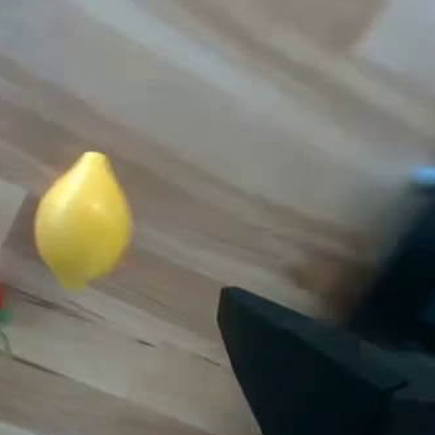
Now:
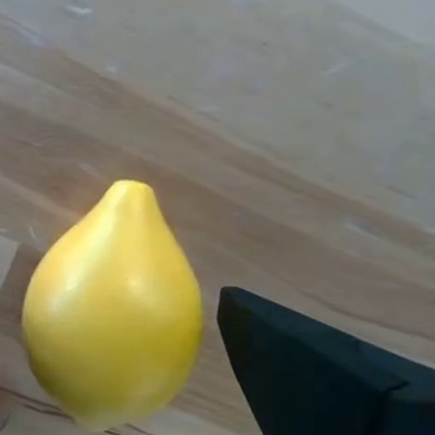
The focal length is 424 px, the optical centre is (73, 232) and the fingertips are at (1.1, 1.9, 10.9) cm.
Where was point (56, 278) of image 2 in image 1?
[55, 202]
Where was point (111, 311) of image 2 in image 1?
[83, 220]
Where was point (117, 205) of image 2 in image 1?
[88, 164]
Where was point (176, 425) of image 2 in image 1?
[115, 309]
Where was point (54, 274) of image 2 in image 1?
[54, 200]
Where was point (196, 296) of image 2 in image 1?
[127, 214]
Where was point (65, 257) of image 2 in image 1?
[60, 192]
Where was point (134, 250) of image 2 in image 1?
[96, 189]
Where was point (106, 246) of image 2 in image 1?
[81, 186]
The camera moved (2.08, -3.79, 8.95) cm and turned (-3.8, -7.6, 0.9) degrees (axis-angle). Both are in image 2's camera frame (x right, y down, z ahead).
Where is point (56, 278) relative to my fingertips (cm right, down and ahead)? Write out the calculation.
Same point in image 1: (55, 202)
Lens distortion: small
With the camera's turn undone = (55, 202) rotated by (3.8, 7.6, -0.9) degrees = (111, 173)
Shift in y = 173 − 278 = -105 px
Pixels from centre = 173 − 232 = -59 px
Depth = (focal length × move down − pixels from centre × move ahead) / shift = (424 × (-3.79) − (-59) × 8.95) / (-105) = (-1606.96 − (-528.05)) / (-105) = -1078.91 / (-105) = 10.3 cm
Right of the camera = (x − centre x) × depth / focal length = (56 − 73) × 10.3 / 424 = -0.4 cm
Down from the camera = (y − centre y) × depth / focal length = (278 − 232) × 10.3 / 424 = 1.1 cm
Offset = (right, down, depth) − fingertips = (-0.4, 1.1, 10.3) − (1.1, 1.9, 10.9) = (-1.5, -0.8, -0.6) cm
Would the fingertips close on that exact spot? yes
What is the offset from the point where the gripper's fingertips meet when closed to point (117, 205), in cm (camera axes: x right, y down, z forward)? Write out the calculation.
Same point in image 1: (88, 164)
Lens distortion: small
With the camera's turn undone = (88, 164) rotated by (3.8, 7.6, -0.9) degrees = (144, 133)
Shift in y = 133 − 205 = -72 px
Pixels from centre = 133 − 232 = -99 px
Depth = (focal length × move down − pixels from centre × move ahead) / shift = (424 × (-3.79) − (-99) × 8.95) / (-72) = (-1606.96 − (-886.05)) / (-72) = -720.91 / (-72) = 10.0 cm
Right of the camera = (x − centre x) × depth / focal length = (117 − 73) × 10.0 / 424 = 1.0 cm
Down from the camera = (y − centre y) × depth / focal length = (205 − 232) × 10.0 / 424 = -0.6 cm
Offset = (right, down, depth) − fingertips = (1.0, -0.6, 10.0) − (1.1, 1.9, 10.9) = (-0.1, -2.5, -0.9) cm
Would the fingertips close on that exact spot? no
